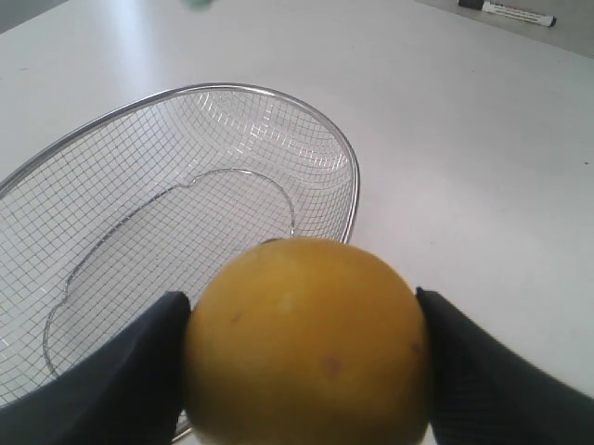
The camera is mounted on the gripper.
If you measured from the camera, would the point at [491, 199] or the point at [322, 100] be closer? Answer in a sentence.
Between the point at [491, 199] and the point at [322, 100], the one that comes first in depth is the point at [491, 199].

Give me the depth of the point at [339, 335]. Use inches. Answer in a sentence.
The distance from the camera to the point at [339, 335] is 3.5 inches.

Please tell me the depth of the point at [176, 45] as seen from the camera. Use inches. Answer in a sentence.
The camera is separated from the point at [176, 45] by 22.2 inches.

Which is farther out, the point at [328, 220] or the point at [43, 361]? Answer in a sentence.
Comparing the point at [328, 220] with the point at [43, 361], the object at greater depth is the point at [328, 220].

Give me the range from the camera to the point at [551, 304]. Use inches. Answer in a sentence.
From the viewpoint of this photo, the point at [551, 304] is 13.5 inches away.

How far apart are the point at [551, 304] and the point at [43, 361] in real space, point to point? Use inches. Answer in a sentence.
The distance separating the point at [551, 304] and the point at [43, 361] is roughly 13.9 inches.

